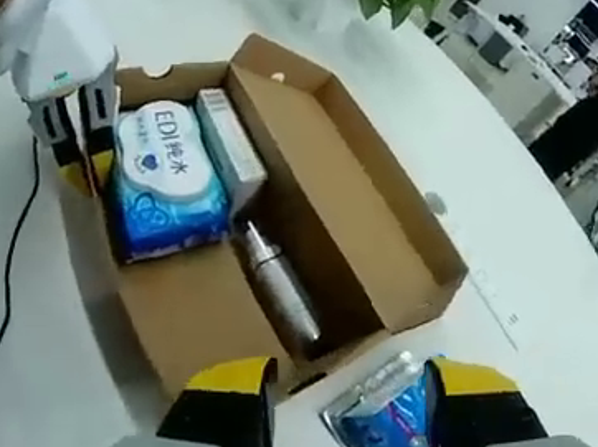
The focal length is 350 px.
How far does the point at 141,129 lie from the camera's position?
10.62 inches

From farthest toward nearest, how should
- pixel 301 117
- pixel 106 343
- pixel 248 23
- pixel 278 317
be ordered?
1. pixel 248 23
2. pixel 301 117
3. pixel 278 317
4. pixel 106 343

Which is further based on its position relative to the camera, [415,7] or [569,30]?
[569,30]

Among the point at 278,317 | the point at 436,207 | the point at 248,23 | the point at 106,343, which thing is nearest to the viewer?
the point at 106,343

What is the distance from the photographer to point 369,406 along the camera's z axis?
9.89 inches

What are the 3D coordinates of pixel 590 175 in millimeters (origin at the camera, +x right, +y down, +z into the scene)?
(2369, -367, 2101)

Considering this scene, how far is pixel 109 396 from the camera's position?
0.686 feet

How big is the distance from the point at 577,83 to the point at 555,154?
3.075m

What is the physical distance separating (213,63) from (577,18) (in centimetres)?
630.4

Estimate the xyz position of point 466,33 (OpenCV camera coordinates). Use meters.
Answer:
(2.039, -2.376, 3.510)

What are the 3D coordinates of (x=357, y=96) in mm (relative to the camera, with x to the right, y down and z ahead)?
(96, -213, 552)

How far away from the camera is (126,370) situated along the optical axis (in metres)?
0.225

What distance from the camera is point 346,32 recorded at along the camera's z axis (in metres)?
0.692

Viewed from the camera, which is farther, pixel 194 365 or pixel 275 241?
pixel 275 241

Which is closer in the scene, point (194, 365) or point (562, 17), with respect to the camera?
point (194, 365)

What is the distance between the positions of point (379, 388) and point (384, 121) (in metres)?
0.419

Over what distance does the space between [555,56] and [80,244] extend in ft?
19.360

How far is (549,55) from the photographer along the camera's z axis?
12.508ft

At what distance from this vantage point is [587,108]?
173.4 cm

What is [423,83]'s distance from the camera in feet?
2.356

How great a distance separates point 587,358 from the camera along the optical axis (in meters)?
0.460

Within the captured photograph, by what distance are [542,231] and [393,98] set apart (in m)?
0.424

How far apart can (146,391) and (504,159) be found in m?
0.808
